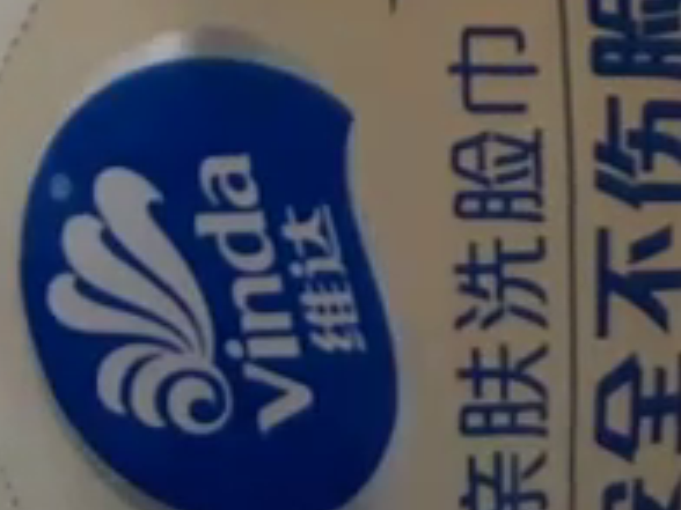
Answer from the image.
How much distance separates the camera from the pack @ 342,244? 2.6 inches, roughly.
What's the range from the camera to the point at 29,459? 2.6 inches from the camera.
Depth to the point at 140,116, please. Approximately 2.6 inches.
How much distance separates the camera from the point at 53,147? The point at 53,147 sits about 2.6 inches away.
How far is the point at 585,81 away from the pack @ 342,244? I get 0.6 inches.
